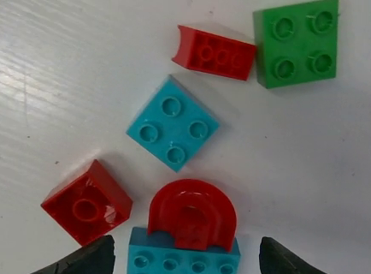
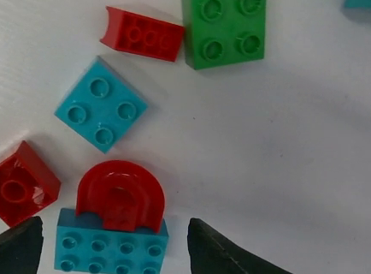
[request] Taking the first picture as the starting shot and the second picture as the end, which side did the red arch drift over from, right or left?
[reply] right
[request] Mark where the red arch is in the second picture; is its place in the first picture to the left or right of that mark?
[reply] right
